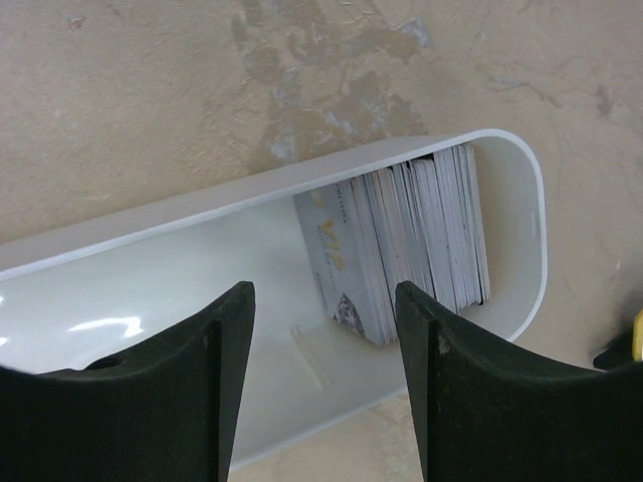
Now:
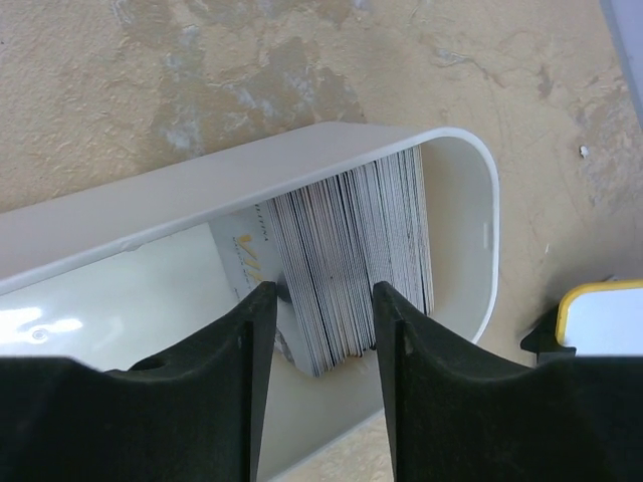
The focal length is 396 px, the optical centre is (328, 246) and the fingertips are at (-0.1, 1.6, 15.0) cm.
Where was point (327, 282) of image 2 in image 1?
[393, 260]
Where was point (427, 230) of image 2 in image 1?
[481, 222]
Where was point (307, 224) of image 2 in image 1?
[378, 208]
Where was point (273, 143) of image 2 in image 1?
[350, 150]
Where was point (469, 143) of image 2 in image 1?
[511, 142]
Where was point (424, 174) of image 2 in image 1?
[477, 173]
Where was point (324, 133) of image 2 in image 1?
[391, 141]
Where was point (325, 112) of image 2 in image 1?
[394, 130]
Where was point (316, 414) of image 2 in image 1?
[383, 373]
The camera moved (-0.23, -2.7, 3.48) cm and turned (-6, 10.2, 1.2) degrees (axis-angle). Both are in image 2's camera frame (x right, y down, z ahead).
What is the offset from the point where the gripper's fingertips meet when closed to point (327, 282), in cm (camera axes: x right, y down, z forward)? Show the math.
Match in image 1: (393, 260)
Lens distortion: small
Without the rotation = (393, 260) rotated by (6, -10.2, -1.2) degrees = (322, 218)
Shift in y = 218 - 282 = -64 px
Pixels from centre = 218 - 246 = -28 px
Depth = (focal length · move down - pixels from centre · move ahead) / shift = (396 · (-2.7) - (-28) · 3.48) / (-64) = (-1069.2 - (-97.44)) / (-64) = -971.76 / (-64) = 15.2 cm
Right of the camera = (x - centre x) · depth / focal length = (327 - 328) · 15.2 / 396 = 0.0 cm
Down from the camera = (y - centre y) · depth / focal length = (282 - 246) · 15.2 / 396 = 1.4 cm
Offset = (right, down, depth) - fingertips = (0.0, 1.4, 15.2) - (-0.1, 1.6, 15.0) = (0.1, -0.2, 0.2) cm
Would closing now pinch that exact spot? yes
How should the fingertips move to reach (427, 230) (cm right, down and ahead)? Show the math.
Match in image 1: (481, 222)
Lens distortion: small
Without the rotation = (481, 222) rotated by (6, -10.2, -1.2) degrees = (405, 180)
Shift in y = 180 - 230 = -50 px
Pixels from centre = 180 - 246 = -66 px
Depth = (focal length · move down - pixels from centre · move ahead) / shift = (396 · (-2.7) - (-66) · 3.48) / (-50) = (-1069.2 - (-229.68)) / (-50) = -839.52 / (-50) = 16.8 cm
Right of the camera = (x - centre x) · depth / focal length = (427 - 328) · 16.8 / 396 = 4.2 cm
Down from the camera = (y - centre y) · depth / focal length = (230 - 246) · 16.8 / 396 = -0.7 cm
Offset = (right, down, depth) - fingertips = (4.2, -0.7, 16.8) - (-0.1, 1.6, 15.0) = (4.3, -2.3, 1.8) cm
Would closing now pinch that exact spot? no
